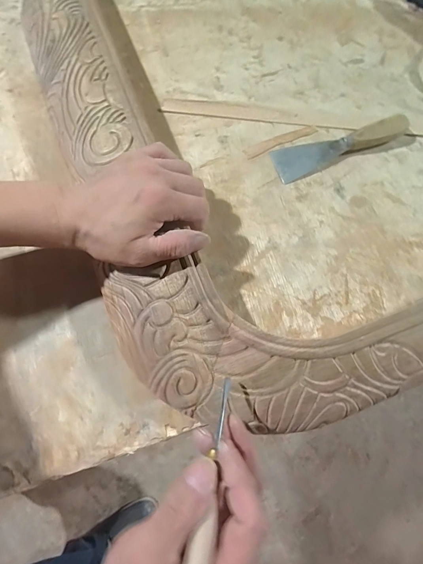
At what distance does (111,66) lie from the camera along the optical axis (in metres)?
0.353

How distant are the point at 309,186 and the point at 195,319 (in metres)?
0.212

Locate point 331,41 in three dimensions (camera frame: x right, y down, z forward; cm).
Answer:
(16.9, -33.8, 44.5)

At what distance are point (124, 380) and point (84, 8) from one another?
435mm

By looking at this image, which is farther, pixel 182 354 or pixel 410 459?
pixel 410 459

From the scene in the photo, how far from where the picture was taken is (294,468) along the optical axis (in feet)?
3.403

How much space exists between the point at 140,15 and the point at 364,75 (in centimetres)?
32.2

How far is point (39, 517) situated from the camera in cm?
94.1

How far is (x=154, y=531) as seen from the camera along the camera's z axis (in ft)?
0.578

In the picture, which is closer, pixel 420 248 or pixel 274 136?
pixel 420 248

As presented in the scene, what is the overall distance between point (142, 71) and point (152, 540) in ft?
1.569

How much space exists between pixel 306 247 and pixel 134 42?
362 mm

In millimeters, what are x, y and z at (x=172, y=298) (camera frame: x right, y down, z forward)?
(-34, 15, 277)

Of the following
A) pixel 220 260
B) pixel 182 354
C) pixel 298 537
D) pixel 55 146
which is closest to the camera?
pixel 182 354

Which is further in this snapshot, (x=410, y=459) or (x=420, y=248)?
(x=410, y=459)

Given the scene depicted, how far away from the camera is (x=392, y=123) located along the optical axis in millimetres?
372

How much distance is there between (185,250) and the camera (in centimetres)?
27.3

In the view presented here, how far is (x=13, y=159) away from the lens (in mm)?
365

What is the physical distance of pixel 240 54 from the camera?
0.426 m

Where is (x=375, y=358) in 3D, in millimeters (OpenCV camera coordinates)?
(140, 65, 269)

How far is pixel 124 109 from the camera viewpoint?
337 millimetres

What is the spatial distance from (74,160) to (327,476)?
45.78 inches

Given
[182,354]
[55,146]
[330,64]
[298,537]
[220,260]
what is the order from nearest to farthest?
[182,354]
[220,260]
[55,146]
[330,64]
[298,537]
